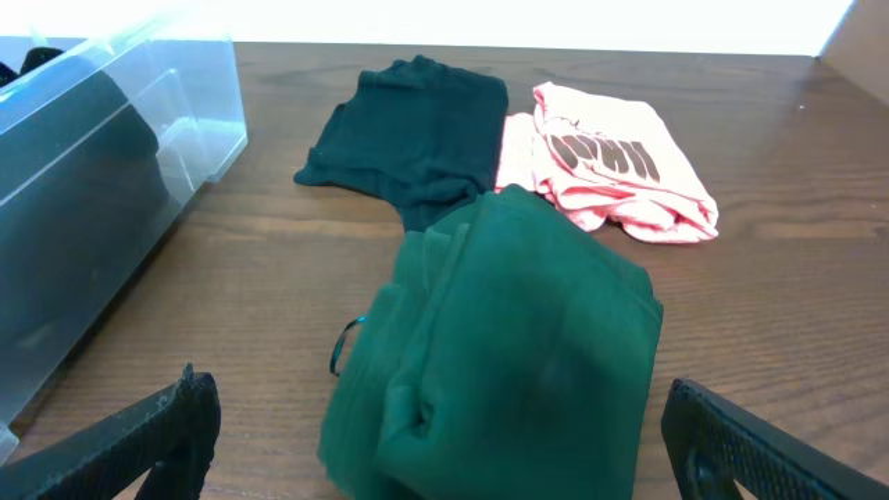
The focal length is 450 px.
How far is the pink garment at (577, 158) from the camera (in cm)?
34.5
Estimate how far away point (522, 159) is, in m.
0.378
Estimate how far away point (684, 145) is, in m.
0.422
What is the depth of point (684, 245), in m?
0.326
